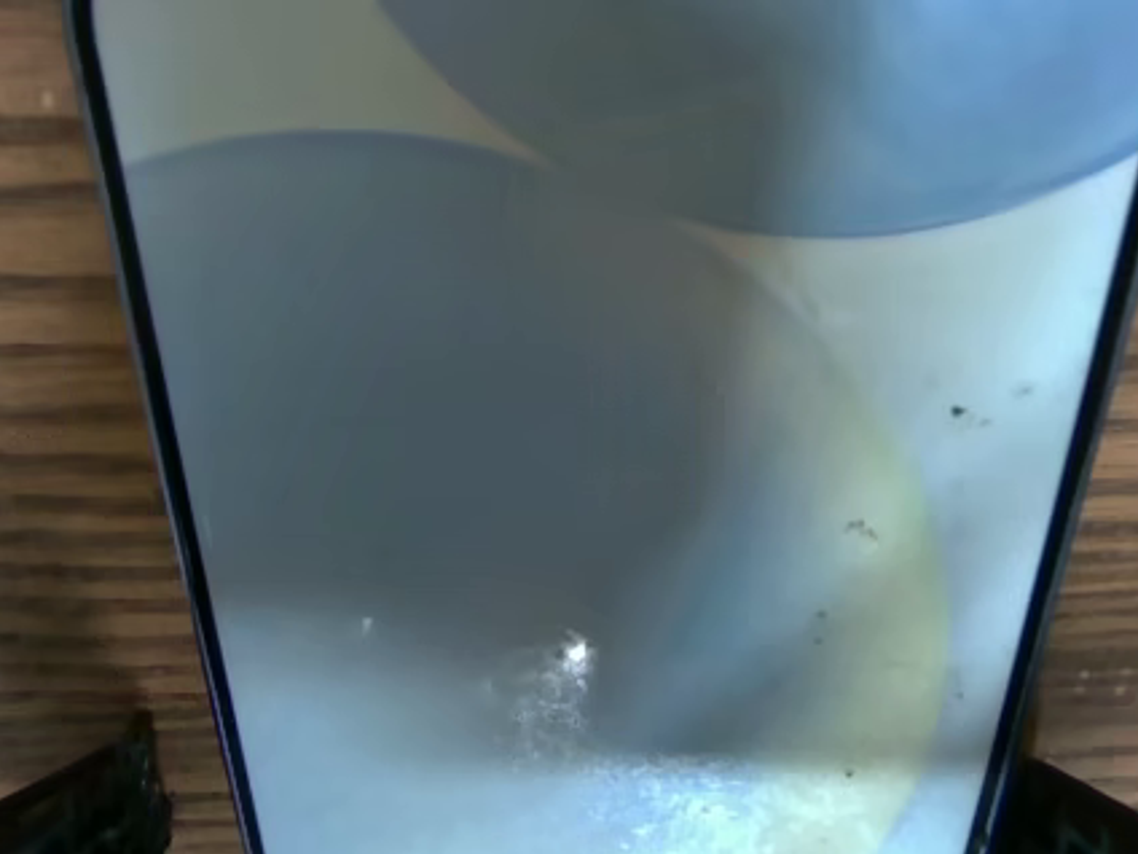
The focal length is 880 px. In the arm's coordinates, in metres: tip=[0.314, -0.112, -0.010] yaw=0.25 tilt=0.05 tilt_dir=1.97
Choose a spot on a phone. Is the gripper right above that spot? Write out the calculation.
Phone: at (634, 283)
Going straight down, the gripper lands at: (570, 793)
Error right in the image ≈ 0.005 m
Error up in the image ≈ 0.056 m
Image right, in the arm's axes = (cos(yaw), sin(yaw)) = (cos(0.25), sin(0.25)) = (0.969, 0.247)
Image up, in the arm's axes = (-sin(yaw), cos(yaw)) = (-0.247, 0.969)
Move = error right · image right + error up · image up = 0.005 · (0.969, 0.247) + 0.056 · (-0.247, 0.969) = (-0.009, 0.055) m
Goal = tip + move = (0.314, -0.112) + (-0.009, 0.055) = (0.305, -0.057) m
Length of the move = √((-0.009)² + 0.055²) = 0.056 m
Lined up (within 0.02 m)? 0.056 ≥ 0.02, so no
